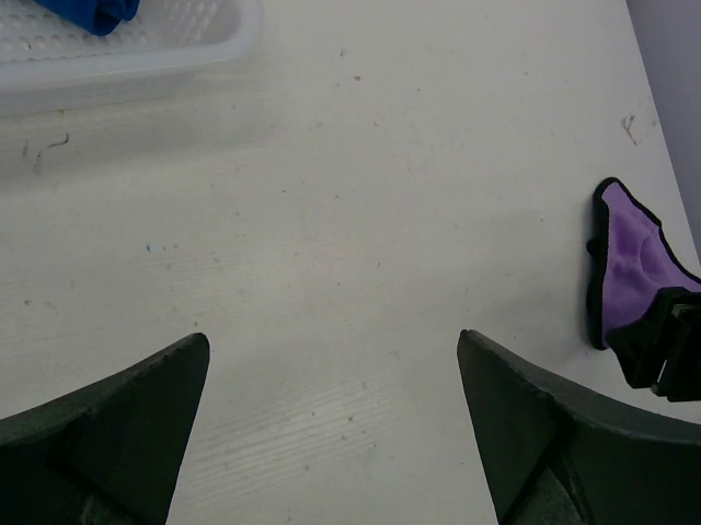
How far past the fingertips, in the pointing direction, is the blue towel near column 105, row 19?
approx. 242 millimetres

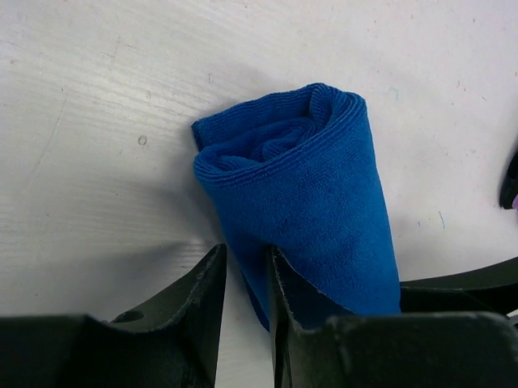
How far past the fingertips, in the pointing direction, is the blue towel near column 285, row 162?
approx. 11 millimetres

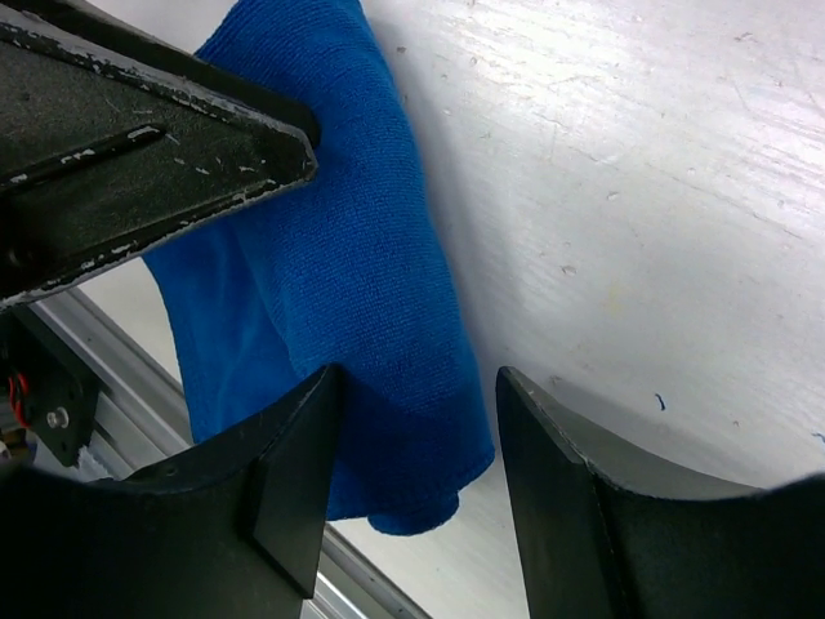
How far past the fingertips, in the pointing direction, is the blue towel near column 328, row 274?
approx. 20 millimetres

